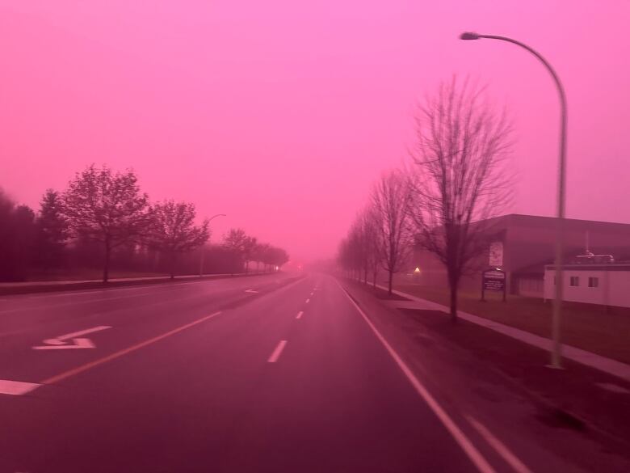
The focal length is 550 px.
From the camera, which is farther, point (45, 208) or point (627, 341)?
point (45, 208)

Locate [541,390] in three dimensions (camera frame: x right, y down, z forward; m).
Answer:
(3.74, 2.54, 9.07)

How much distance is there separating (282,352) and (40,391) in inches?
220

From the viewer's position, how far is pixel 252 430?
6.12m

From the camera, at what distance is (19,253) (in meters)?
44.8

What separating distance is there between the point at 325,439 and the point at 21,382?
4.77m

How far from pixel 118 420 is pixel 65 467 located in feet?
4.94

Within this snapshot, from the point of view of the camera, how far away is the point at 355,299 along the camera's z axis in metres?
33.8

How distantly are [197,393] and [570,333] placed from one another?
621 inches

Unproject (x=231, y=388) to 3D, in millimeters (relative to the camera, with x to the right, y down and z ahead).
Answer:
(-1253, 2276, 8227)

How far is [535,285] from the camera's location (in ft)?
180

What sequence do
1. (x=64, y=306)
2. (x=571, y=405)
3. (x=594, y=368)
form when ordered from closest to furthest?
1. (x=571, y=405)
2. (x=594, y=368)
3. (x=64, y=306)

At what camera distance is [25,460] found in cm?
489

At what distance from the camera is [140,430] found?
19.4ft

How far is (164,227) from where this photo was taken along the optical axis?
57.2m

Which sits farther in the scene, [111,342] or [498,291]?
[498,291]

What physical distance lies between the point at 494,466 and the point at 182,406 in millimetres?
3850

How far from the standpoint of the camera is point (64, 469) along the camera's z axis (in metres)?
4.72

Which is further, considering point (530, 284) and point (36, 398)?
point (530, 284)

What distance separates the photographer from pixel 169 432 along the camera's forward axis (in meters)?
5.89

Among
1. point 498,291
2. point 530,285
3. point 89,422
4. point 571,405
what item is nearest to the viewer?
point 89,422

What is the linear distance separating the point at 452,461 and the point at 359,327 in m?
12.5

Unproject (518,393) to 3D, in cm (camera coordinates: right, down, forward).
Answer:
(331, 254, 890)
